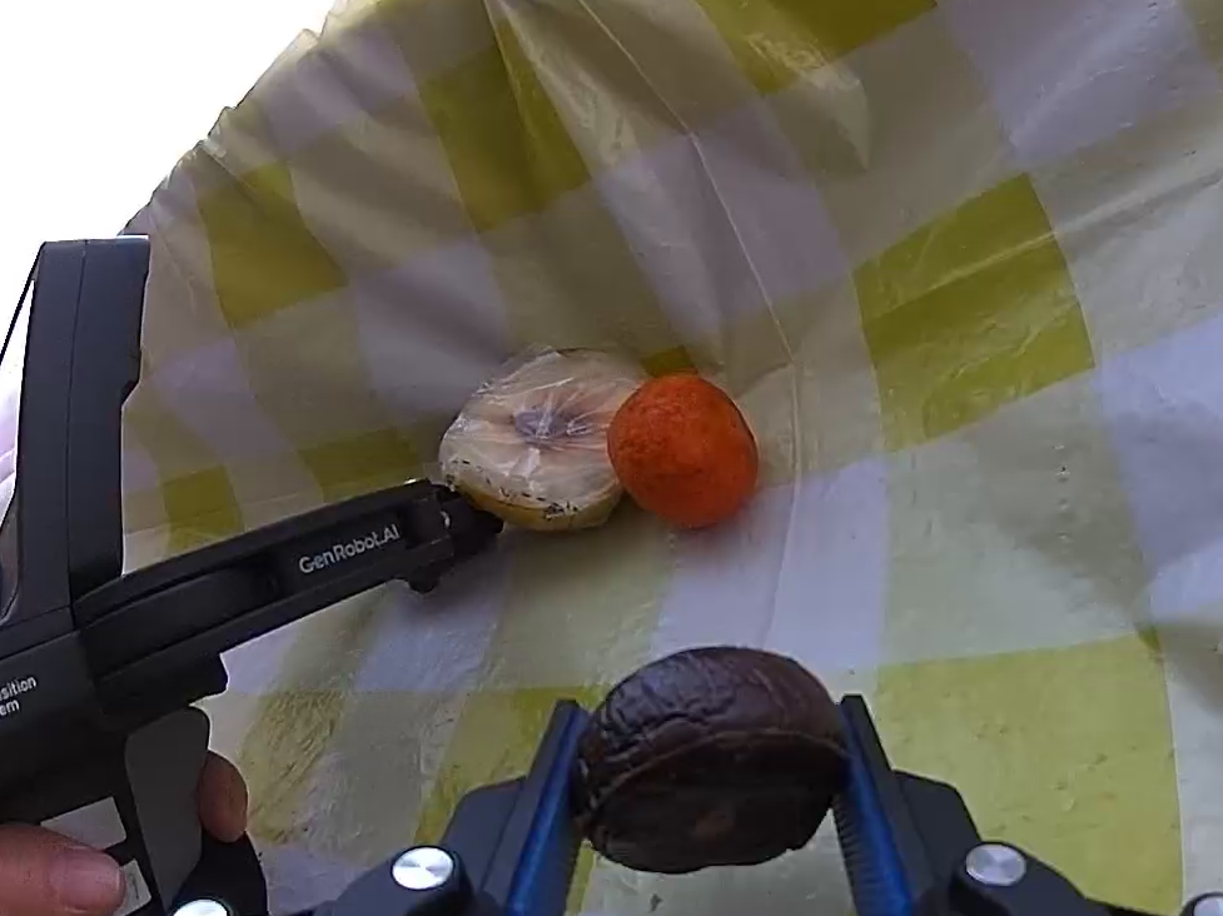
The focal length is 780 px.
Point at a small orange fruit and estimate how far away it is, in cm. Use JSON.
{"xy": [685, 452], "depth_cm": 19.1}
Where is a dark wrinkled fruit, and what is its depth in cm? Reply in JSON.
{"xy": [712, 757], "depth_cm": 9.1}
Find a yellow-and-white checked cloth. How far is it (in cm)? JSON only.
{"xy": [1171, 180], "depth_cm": 13.7}
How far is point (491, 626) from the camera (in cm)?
21.7
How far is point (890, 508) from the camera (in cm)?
17.6
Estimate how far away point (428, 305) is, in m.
0.236
